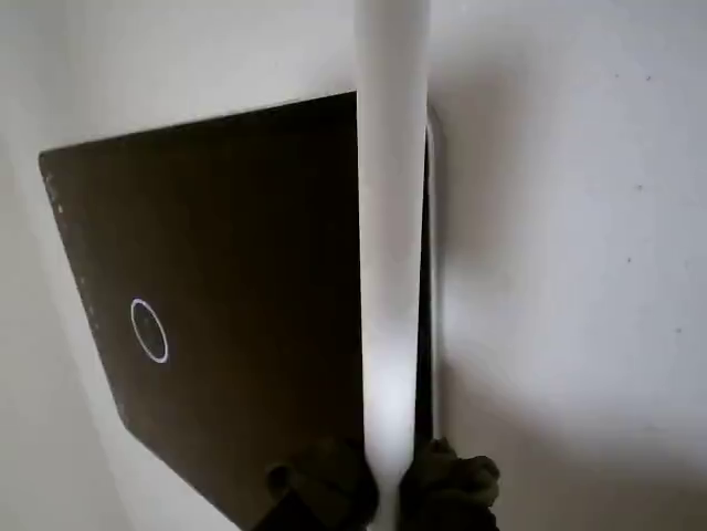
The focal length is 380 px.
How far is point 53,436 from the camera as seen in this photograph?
0.379 meters
